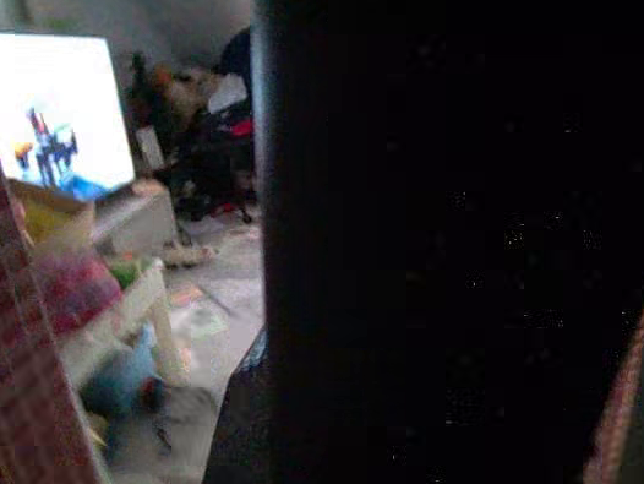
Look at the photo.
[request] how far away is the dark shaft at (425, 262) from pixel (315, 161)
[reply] ~18 mm
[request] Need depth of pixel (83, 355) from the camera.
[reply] ~975 mm
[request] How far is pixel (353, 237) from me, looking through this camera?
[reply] ~60 mm
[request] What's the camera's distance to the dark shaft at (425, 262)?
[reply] ~61 mm
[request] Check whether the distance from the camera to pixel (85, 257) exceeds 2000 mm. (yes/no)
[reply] No
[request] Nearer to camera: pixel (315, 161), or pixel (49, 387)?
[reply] Pixel (315, 161)
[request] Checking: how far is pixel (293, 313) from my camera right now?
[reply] ~63 mm
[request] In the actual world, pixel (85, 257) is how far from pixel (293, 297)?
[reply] ~1115 mm
